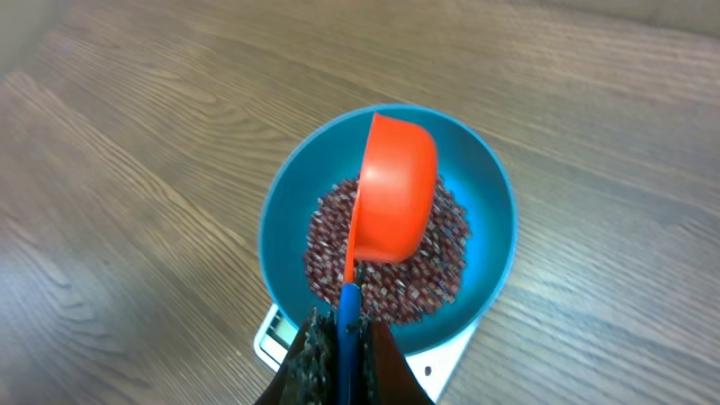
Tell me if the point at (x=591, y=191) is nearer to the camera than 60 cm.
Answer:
Yes.
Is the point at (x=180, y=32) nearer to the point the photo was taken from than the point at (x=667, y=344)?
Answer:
No.
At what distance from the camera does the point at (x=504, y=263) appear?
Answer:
20.2 cm.
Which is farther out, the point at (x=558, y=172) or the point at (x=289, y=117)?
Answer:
The point at (x=289, y=117).
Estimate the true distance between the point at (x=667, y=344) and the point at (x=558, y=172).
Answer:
14.3 cm.
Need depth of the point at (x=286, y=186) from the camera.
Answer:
27.2 cm.
